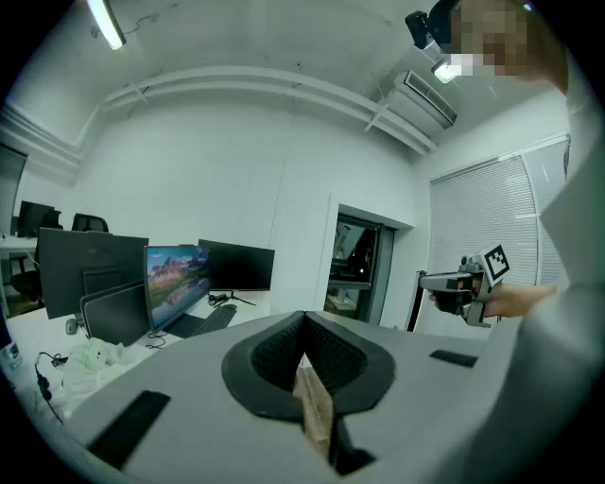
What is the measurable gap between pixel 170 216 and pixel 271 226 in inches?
40.28

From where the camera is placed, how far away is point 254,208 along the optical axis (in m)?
1.251

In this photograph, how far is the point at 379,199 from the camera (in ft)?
5.049

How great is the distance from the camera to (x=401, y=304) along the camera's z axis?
163.3 cm

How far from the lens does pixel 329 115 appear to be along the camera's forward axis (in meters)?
1.463

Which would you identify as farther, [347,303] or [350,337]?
[347,303]

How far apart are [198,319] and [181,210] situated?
103.7 cm

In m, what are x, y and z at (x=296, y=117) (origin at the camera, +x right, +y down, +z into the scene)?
(-0.070, -1.454, 1.371)

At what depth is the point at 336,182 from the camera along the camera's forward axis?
142.2 cm

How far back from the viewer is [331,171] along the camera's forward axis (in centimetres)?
141.8

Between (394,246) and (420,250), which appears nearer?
(420,250)

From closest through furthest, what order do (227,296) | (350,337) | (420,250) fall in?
1. (350,337)
2. (227,296)
3. (420,250)

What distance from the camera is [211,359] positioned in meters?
0.043

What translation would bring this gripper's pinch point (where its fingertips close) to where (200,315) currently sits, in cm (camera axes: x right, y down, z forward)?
(-63.4, 40.6, 60.5)

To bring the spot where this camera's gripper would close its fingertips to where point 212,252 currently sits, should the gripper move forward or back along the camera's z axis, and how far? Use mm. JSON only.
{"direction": "forward", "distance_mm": 794}

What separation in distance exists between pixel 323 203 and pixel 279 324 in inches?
54.49

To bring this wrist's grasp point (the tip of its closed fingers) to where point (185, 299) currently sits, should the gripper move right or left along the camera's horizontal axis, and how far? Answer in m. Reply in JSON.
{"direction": "left", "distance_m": 0.581}

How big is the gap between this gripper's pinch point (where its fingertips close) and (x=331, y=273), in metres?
1.818

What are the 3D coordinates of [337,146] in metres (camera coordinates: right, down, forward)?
(0.400, -1.088, 1.452)

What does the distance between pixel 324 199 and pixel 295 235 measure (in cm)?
46.9

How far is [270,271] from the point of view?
121.0cm

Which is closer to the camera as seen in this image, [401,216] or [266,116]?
[266,116]

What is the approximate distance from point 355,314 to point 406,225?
145.6cm

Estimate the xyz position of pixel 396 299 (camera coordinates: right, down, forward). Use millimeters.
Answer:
(1341, 830, 1737)

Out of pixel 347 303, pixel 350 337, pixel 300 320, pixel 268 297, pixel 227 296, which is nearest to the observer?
pixel 350 337

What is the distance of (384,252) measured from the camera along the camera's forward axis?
1.959 meters

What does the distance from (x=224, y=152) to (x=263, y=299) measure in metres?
1.489
